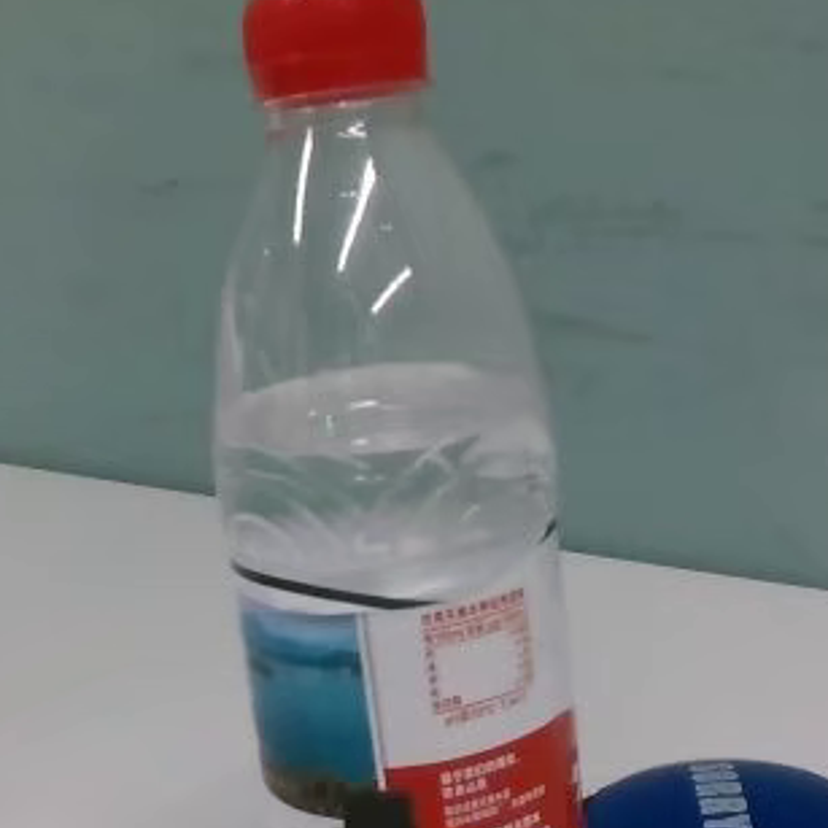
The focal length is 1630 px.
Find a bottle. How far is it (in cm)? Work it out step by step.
Position in the image: (381, 405)
Endpoints: (224, 514), (555, 485)
Span in pixels = √((555 − 224)² + (514 − 485)²) = 332 px
Actual span ≈ 6.1 cm
Depth = focal length × actual span / span in pixels = 1630 × 6.1 / 332 = 29.9 cm
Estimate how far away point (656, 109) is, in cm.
59.5
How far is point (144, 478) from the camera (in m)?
0.881
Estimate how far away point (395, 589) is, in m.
0.287
